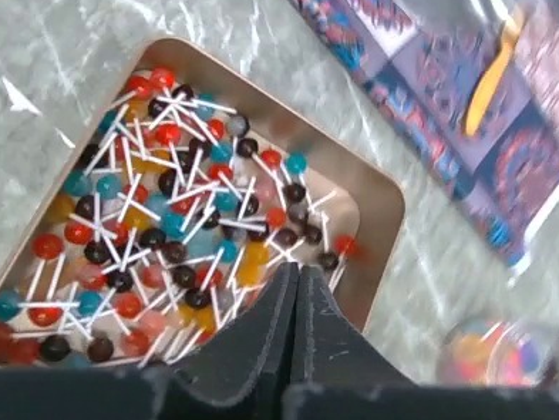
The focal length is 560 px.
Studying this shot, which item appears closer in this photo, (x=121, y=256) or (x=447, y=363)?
(x=121, y=256)

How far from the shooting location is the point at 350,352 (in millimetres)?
86

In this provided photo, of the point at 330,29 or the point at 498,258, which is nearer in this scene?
the point at 330,29

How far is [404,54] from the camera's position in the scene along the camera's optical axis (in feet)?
1.416

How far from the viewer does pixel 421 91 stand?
43.3 cm

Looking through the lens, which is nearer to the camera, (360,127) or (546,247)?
(360,127)

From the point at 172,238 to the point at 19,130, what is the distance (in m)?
0.101

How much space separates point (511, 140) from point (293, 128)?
0.234m

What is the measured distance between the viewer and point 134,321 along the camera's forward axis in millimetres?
319

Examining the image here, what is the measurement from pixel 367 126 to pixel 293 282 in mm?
301

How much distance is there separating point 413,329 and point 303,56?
214 millimetres

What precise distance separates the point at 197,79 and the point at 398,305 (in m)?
0.213

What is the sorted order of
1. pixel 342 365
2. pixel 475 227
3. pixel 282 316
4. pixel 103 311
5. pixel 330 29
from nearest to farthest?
pixel 342 365 → pixel 282 316 → pixel 103 311 → pixel 330 29 → pixel 475 227

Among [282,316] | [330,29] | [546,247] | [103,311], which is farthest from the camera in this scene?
[546,247]

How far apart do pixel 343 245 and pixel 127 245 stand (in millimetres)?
144

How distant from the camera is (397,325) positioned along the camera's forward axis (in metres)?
0.401

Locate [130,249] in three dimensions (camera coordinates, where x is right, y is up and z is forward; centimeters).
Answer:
(-8.2, -2.2, 31.6)

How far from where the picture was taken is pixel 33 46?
32.0 cm

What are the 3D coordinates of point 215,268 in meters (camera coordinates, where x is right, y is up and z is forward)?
(-0.038, -0.035, 0.338)

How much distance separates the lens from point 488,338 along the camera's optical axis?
0.396 meters

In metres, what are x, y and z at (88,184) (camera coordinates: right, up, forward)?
(-0.104, 0.014, 0.316)

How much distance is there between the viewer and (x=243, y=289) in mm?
346

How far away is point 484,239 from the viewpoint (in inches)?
17.59
